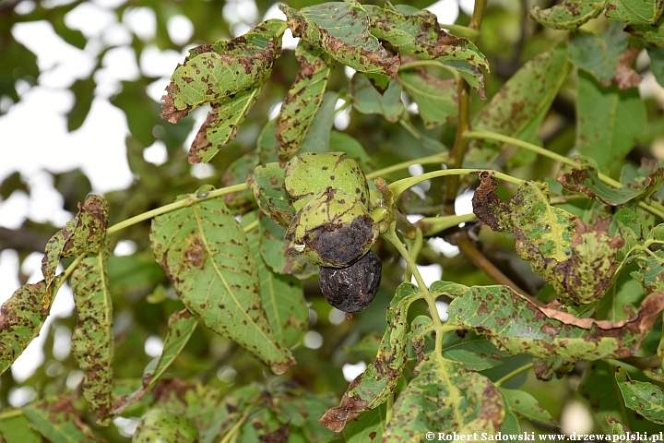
1. Is the green walnut husk seen at <332, 230>'s width under 2cm? Reply YES or NO.
NO
2. Measure the straight-line distance from the black rotted walnut husk seen at <351, 283> to the green leaf seen at <217, 275>.
Around 11.4cm, point to point.
3. Edge to edge, how wide is the green leaf seen at <217, 275>?
My estimate is 4.6cm.
